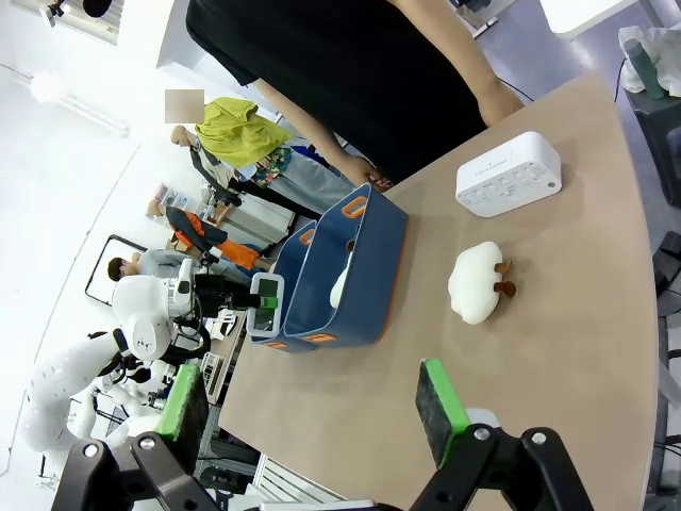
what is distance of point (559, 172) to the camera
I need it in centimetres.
About 39 cm
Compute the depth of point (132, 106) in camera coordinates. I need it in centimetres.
About 401 cm
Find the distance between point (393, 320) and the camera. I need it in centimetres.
About 60 cm
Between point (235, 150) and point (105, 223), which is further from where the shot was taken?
Point (105, 223)
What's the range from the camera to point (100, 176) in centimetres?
About 427 cm
